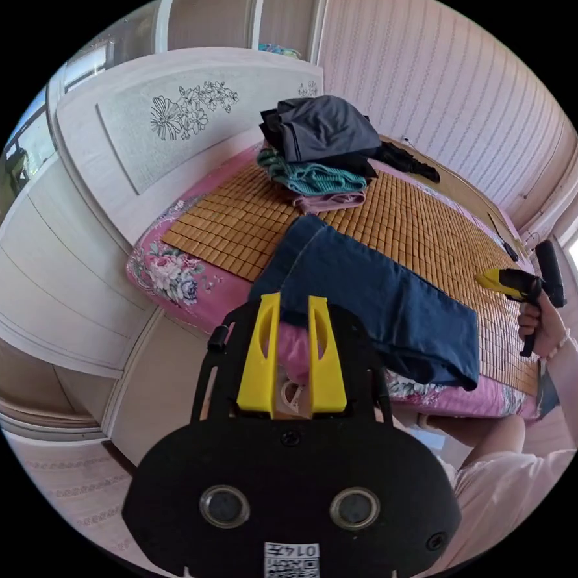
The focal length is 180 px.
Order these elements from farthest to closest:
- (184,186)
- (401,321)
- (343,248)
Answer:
(184,186) → (343,248) → (401,321)

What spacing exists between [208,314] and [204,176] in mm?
666

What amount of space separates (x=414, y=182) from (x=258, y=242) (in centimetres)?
108.2

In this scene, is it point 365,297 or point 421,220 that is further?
point 421,220

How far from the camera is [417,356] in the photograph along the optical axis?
32.9 centimetres

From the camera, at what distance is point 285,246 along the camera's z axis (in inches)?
18.78

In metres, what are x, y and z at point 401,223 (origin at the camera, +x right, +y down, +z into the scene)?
(0.446, -0.264, 0.620)

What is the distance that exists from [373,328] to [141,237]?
0.81 m

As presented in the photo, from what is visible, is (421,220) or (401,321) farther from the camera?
(421,220)

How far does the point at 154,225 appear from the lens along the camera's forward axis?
55.8cm

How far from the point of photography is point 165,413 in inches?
29.93

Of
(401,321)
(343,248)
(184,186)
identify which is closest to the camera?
(401,321)

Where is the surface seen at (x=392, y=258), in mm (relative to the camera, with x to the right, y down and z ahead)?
(332, -102, 527)

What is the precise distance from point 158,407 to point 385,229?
4.758 ft

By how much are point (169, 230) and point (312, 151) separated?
1.744 ft

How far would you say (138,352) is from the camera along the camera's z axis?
904 millimetres

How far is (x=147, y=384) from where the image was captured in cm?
82.7

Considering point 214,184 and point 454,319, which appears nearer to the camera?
point 454,319

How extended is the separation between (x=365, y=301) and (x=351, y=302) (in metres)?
0.04

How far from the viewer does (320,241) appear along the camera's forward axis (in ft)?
1.60

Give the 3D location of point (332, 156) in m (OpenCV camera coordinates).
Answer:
(0.125, -0.400, 0.459)

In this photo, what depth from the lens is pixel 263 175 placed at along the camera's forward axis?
71.1 centimetres

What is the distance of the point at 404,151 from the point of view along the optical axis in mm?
953
